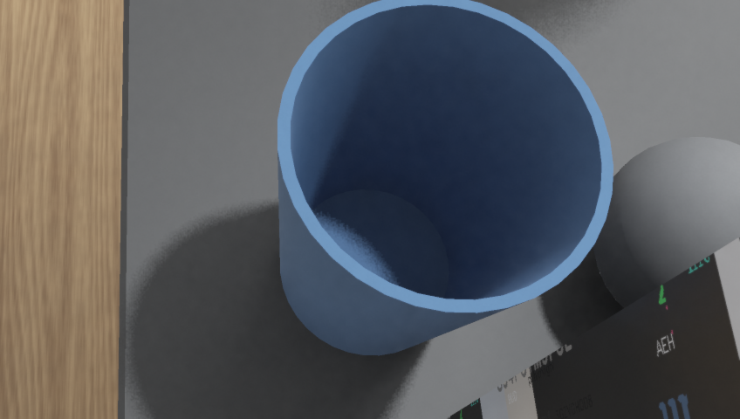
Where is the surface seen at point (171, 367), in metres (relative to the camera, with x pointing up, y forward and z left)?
(-0.047, 0.300, 0.059)

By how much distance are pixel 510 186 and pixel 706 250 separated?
2.30 inches

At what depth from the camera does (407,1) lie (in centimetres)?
24.9

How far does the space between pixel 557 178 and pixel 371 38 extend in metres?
0.060

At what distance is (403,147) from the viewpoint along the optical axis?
30.7 centimetres

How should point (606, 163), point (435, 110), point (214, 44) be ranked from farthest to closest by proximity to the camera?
point (214, 44)
point (435, 110)
point (606, 163)

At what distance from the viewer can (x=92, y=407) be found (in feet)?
3.703

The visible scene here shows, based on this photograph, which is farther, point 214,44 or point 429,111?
point 214,44

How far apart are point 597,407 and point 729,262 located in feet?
0.195

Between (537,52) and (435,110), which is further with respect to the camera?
(435,110)

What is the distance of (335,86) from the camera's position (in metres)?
0.264

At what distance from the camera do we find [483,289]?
0.286 meters

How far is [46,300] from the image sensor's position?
1160 millimetres

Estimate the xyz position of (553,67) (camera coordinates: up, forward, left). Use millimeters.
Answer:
(36, 253, -46)

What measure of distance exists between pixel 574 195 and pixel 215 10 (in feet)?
0.507

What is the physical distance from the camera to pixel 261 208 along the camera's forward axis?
1.064 feet

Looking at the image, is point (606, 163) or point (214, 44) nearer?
point (606, 163)

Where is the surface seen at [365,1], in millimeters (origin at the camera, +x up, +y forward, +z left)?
(74, 361, 2)

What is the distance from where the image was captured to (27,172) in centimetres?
121.0

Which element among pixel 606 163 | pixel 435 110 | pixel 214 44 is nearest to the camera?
pixel 606 163

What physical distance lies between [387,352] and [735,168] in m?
0.115

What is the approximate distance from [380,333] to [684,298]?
106 mm

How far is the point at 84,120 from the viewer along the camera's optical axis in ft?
4.095
